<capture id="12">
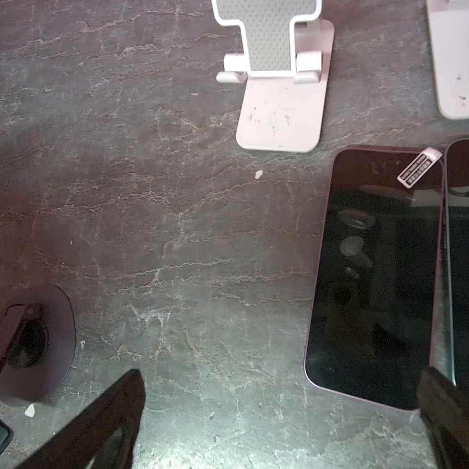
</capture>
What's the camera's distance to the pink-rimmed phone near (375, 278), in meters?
0.175
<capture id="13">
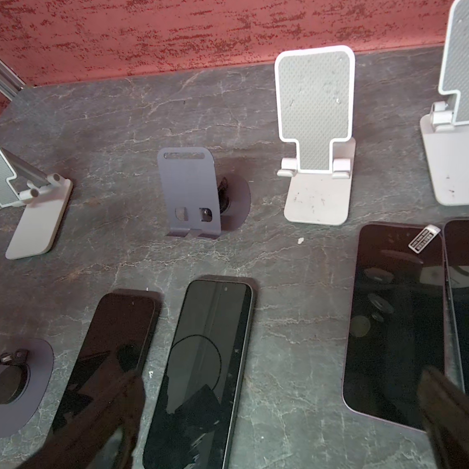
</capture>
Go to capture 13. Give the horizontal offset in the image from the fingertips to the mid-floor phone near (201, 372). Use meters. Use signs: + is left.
0.065
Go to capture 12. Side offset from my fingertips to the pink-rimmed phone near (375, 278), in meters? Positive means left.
-0.060
